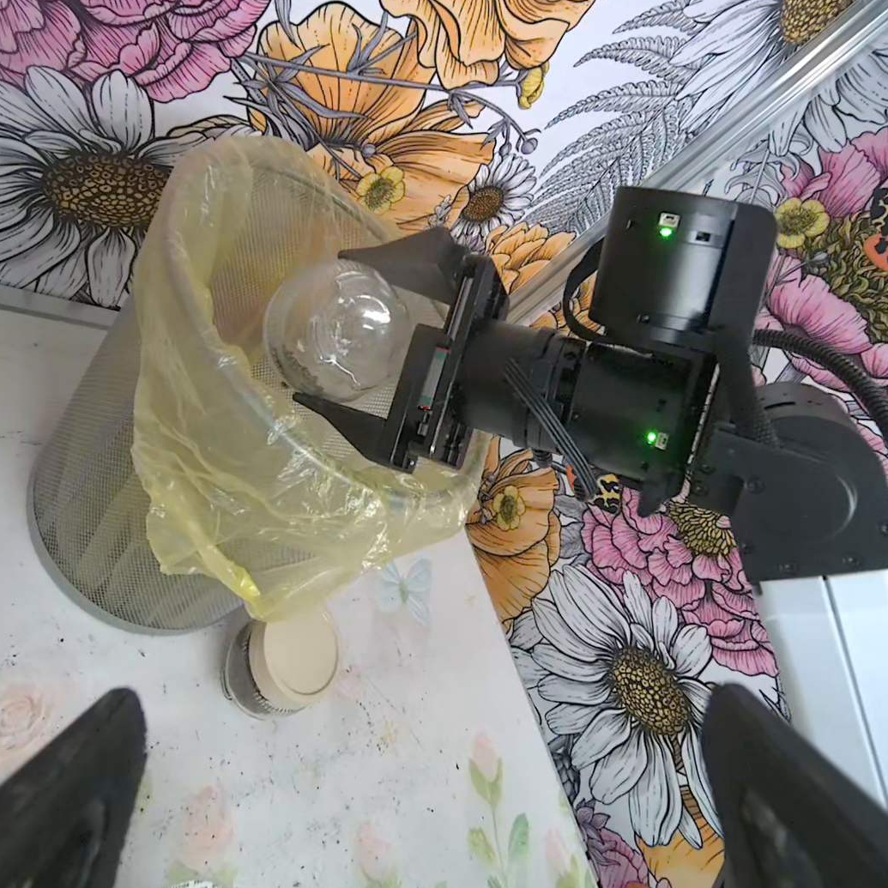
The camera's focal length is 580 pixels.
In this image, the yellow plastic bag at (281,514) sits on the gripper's left.
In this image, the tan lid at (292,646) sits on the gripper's left.
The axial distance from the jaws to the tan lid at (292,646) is 26.1 cm.
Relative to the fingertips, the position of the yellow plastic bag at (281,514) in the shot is higher.
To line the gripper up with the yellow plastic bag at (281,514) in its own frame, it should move 7.3 cm to the left and 8.4 cm down.
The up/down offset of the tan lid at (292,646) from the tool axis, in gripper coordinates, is 28.2 cm down.
